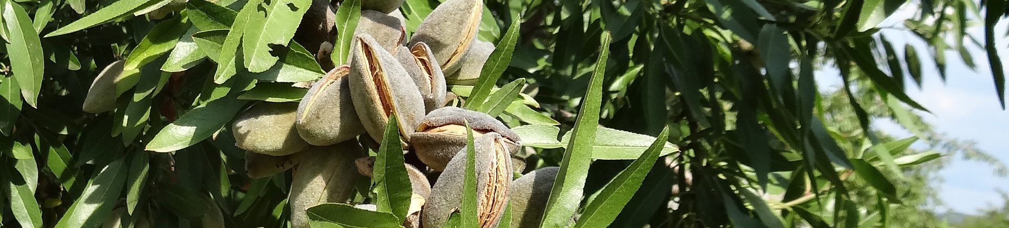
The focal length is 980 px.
Q1. Find the distance between the point at (348,20) and the green leaf at (619,144). [centimetres] No need to be exact.
A1. That's roughly 11 cm.

Q2. Checking: how far is the point at (326,100) from the narrow lance-shaped leaf at (391,174) in centimetres? No need to be exact.
A2. It's about 6 cm.

Q3. Range to the green leaf at (619,144) in centimetres? No need to be exact.
A3. Its depth is about 36 cm.

Q4. please estimate depth for the split almond husk at (453,134)
[centimetres] No need to be exact.
A4. The camera is 31 cm from the split almond husk at (453,134).

Q5. From where this photo was taken, how far away is the narrow lance-shaped leaf at (391,174) in centimetres? No need to be exact.
A5. Roughly 28 cm.

Q6. i need the depth for the point at (326,100)
[centimetres] No need to be exact.
A6. That's 33 cm.

Q7. Range to the point at (466,7) in centimetres? No need to be exact.
A7. That's 38 cm.

Q8. Calculate the distance from the shaded leaf at (195,125) to the green almond husk at (382,90). [centimetres] No need to be exact.
A8. Around 8 cm, point to point.

